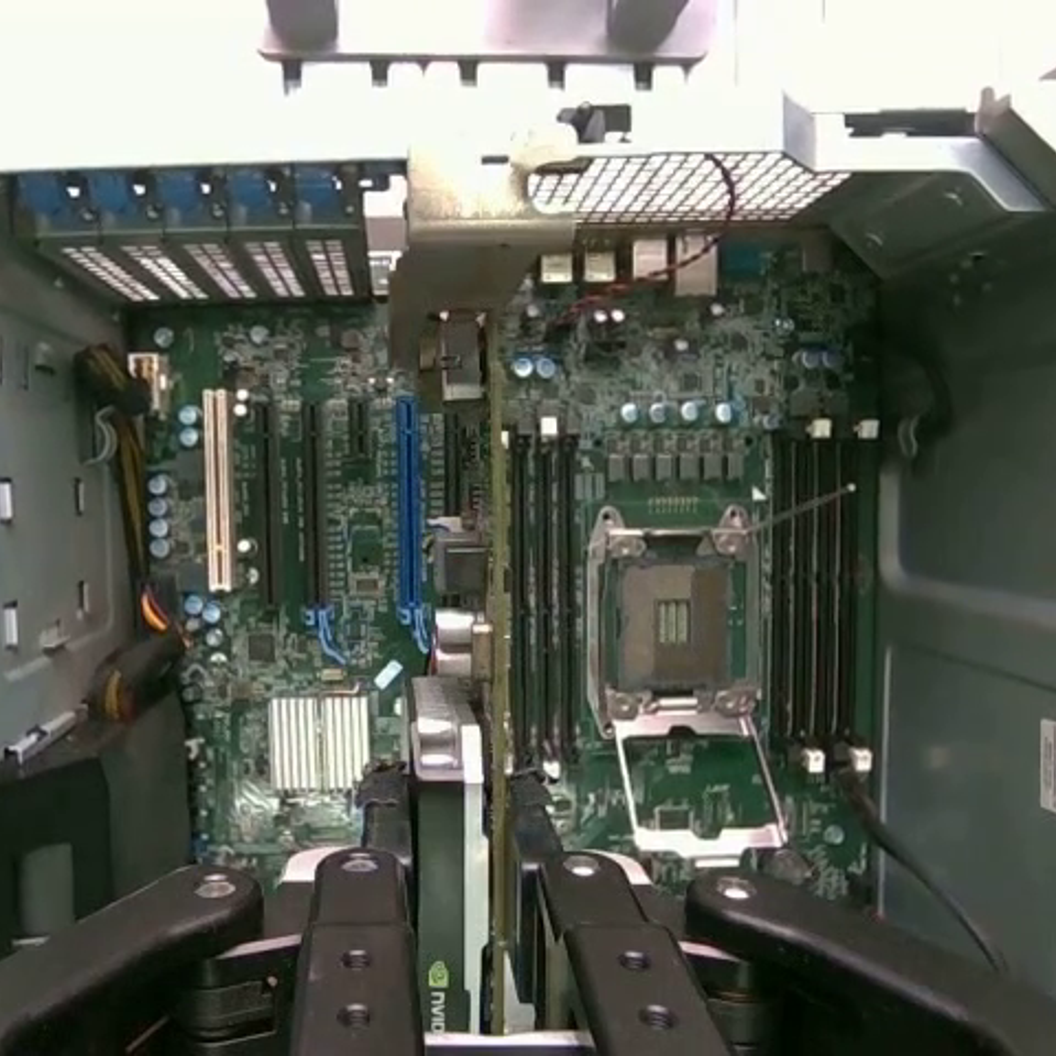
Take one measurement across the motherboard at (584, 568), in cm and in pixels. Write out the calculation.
Physical size ≈ 31.3 cm
Endpoints: (157, 568), (870, 568)
Apparent size = 870 - 157 = 713 px
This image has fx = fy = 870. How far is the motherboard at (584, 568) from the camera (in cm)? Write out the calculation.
Distance from the camera = focal length * physical size / apparent size = 870 * 31.3 / 713 = 38.2 cm
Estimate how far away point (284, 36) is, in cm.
37.8
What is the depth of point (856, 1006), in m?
0.09
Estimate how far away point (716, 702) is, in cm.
37.9
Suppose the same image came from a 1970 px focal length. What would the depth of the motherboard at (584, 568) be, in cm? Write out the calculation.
Distance from the camera = focal length * physical size / apparent size = 1970 * 31.3 / 713 = 86.5 cm
